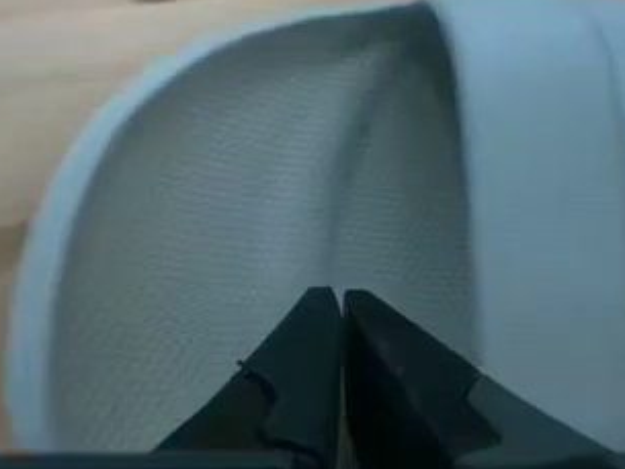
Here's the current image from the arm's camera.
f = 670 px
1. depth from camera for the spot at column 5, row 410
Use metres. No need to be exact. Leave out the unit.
0.11
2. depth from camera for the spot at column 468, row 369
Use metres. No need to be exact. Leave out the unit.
0.08
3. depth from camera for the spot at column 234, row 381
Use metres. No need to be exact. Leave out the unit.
0.07
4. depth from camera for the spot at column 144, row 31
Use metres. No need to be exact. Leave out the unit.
0.12
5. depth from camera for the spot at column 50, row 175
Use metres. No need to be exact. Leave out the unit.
0.11
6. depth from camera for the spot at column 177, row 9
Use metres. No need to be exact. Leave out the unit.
0.13
